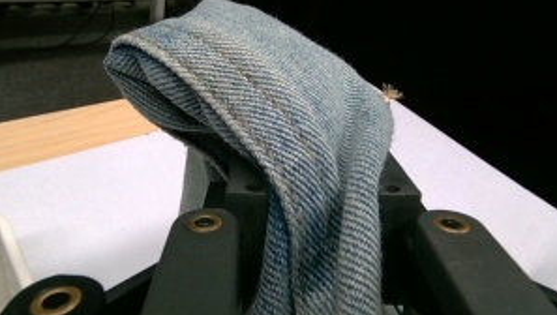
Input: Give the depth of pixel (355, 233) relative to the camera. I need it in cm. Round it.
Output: Maybe 8 cm.
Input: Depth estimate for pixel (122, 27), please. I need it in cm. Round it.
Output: 207 cm, roughly.
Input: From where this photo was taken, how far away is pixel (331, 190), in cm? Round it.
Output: I'd say 8 cm.
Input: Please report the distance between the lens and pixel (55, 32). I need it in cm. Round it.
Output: Maybe 187 cm.
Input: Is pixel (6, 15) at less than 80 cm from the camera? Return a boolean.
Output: false
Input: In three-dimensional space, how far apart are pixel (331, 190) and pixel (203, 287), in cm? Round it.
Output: Estimated: 4 cm.
